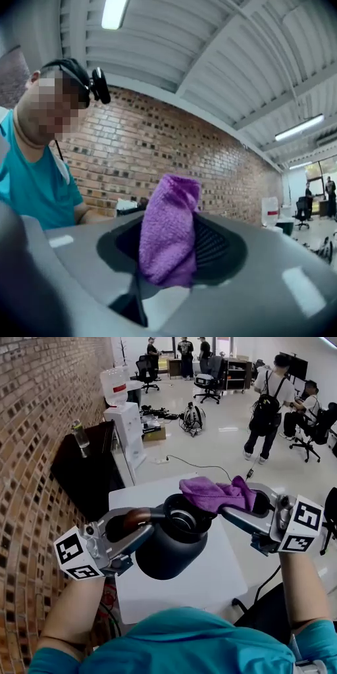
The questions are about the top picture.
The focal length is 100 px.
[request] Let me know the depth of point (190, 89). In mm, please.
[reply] 1279 millimetres
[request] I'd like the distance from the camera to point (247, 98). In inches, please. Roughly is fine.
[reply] 46 inches
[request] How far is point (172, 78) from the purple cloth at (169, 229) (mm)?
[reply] 1737 millimetres
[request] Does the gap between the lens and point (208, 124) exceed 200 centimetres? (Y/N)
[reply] N
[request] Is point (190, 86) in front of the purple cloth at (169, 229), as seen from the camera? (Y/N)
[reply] N
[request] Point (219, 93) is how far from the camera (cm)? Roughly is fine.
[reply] 125 centimetres
